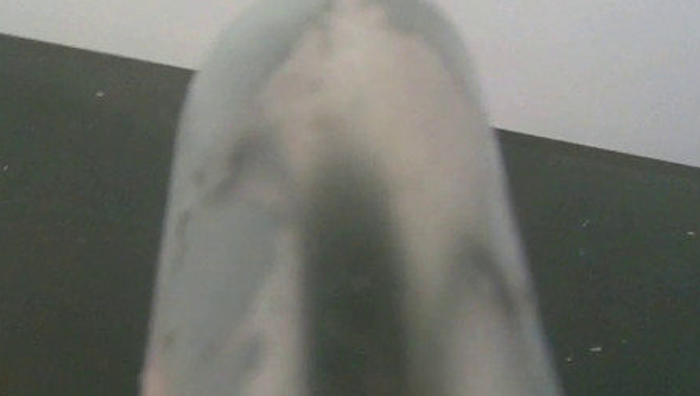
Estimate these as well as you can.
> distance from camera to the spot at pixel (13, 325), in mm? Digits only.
343
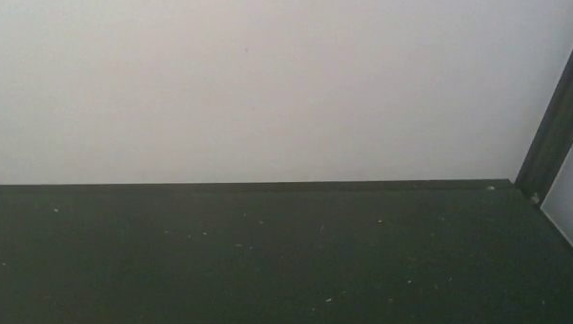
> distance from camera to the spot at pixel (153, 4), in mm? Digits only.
438
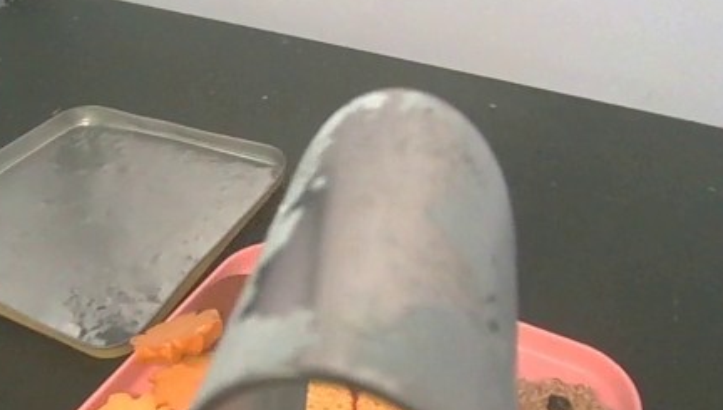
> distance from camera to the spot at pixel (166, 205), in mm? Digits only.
441
